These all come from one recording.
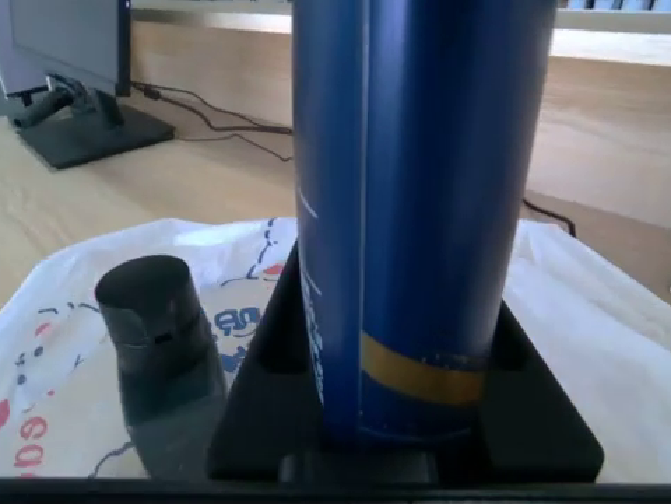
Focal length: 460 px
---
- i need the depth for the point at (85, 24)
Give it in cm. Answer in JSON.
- {"value_cm": 55.6}
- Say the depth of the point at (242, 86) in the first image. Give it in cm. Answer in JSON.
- {"value_cm": 70.5}
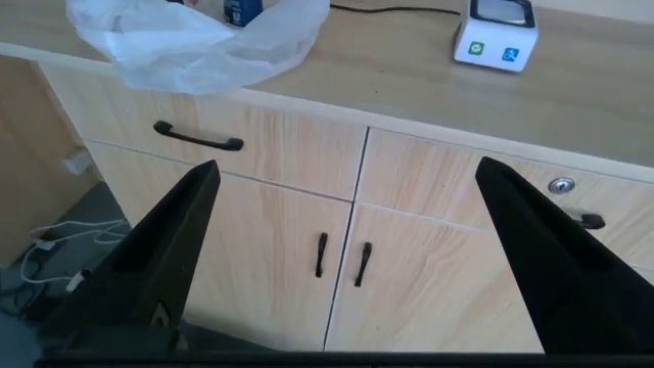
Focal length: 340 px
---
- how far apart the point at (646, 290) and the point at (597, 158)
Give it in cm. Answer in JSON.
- {"value_cm": 28.6}
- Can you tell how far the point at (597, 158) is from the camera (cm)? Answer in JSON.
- {"value_cm": 29.3}
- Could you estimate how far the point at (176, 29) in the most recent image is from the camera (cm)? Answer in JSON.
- {"value_cm": 25.2}
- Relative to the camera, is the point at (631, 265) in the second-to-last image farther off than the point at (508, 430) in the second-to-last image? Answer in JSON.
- {"value": true}
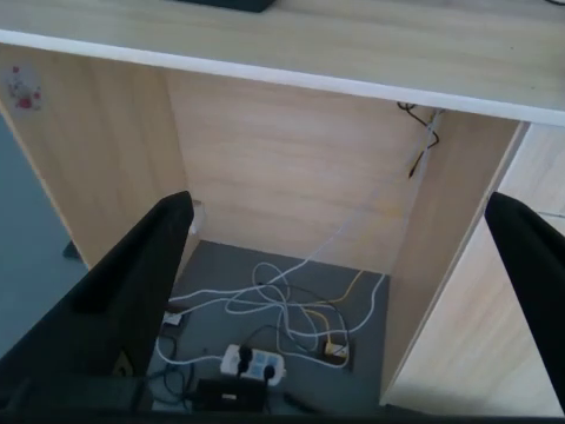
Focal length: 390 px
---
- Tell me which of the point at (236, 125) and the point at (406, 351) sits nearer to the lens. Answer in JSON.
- {"value": "point at (406, 351)"}
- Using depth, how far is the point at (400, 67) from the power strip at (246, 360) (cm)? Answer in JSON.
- {"value_cm": 93.9}
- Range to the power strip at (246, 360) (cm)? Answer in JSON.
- {"value_cm": 112.4}
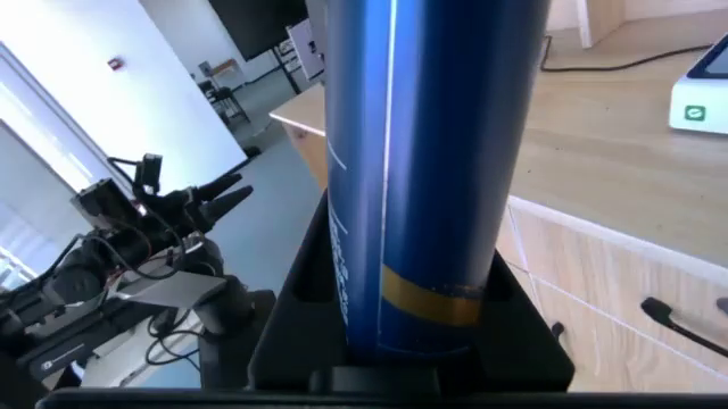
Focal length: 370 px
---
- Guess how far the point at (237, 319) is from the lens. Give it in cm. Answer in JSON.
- {"value_cm": 52.8}
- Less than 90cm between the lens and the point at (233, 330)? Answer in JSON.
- {"value": true}
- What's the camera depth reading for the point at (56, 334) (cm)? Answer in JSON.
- {"value_cm": 46.7}
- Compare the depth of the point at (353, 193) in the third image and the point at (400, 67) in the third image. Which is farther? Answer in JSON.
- {"value": "point at (353, 193) in the third image"}
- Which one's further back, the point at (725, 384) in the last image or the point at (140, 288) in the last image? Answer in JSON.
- {"value": "point at (140, 288) in the last image"}
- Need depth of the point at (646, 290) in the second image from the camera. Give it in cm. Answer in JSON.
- {"value_cm": 7.1}
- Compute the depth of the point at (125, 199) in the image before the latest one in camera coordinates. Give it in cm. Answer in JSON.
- {"value_cm": 94.9}
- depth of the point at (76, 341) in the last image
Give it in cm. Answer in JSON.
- {"value_cm": 47.4}
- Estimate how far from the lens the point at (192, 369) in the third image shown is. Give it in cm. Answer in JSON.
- {"value_cm": 115.1}
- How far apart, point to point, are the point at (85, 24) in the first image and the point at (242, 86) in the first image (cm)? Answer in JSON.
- {"value_cm": 22.0}
